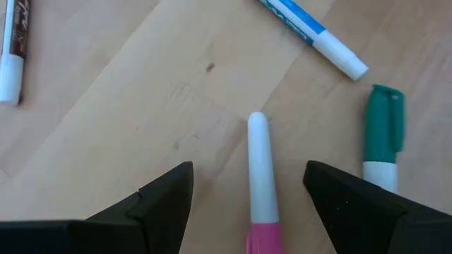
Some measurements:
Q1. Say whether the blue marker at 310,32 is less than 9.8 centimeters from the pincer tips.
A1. Yes.

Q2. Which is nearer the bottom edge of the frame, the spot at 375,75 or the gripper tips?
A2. The gripper tips are nearer the bottom of the frame than the spot at 375,75.

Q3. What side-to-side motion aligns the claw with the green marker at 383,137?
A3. Best guess: 2 inches to the right.

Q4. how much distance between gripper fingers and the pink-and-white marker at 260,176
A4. roughly 1 inch

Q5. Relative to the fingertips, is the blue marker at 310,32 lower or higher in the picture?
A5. In the picture, the blue marker at 310,32 appears higher than the fingertips.

